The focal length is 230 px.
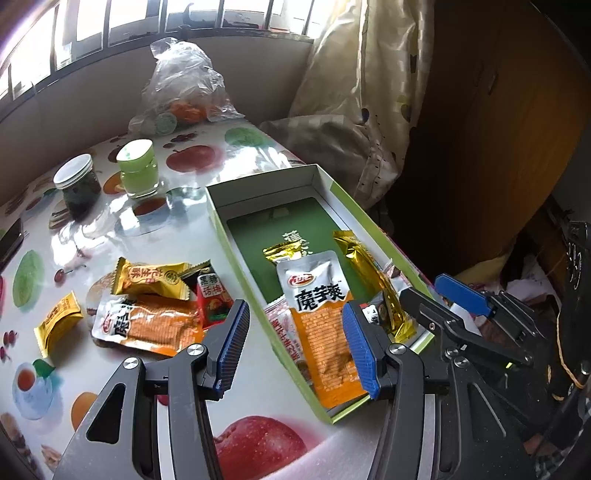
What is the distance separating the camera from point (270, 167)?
0.325 m

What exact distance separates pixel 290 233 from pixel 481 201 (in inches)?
30.54

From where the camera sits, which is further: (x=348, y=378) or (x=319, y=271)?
(x=319, y=271)

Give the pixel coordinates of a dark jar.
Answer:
(77, 185)

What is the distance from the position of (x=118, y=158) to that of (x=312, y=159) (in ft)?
1.562

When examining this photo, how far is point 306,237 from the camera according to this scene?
0.249 meters

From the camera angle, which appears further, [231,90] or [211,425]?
[231,90]

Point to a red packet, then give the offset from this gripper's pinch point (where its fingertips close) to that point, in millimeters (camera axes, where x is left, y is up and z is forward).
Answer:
(212,299), offset (67, -8, 44)

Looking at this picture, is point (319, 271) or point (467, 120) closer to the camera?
point (319, 271)

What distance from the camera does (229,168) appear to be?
30.9 cm

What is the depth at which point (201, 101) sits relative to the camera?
0.329 m

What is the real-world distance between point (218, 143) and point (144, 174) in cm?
16.1

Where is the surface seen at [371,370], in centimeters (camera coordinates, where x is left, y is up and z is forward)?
(-2.8, -4.4, 6.9)

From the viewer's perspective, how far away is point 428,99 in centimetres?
52.6

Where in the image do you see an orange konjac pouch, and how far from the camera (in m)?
(321,332), 0.158 m

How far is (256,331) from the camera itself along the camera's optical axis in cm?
18.1

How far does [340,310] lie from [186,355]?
0.123 m

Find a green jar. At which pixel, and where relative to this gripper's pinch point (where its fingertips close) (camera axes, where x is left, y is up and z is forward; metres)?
(138, 168), offset (0.190, 0.132, 0.088)

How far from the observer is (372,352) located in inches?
2.96

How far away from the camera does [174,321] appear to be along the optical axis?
16.4 centimetres

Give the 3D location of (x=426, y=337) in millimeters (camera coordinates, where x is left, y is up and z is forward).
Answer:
(-125, -85, 176)

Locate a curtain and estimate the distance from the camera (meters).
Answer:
(369,92), 0.454 meters

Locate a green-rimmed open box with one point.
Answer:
(217, 229)
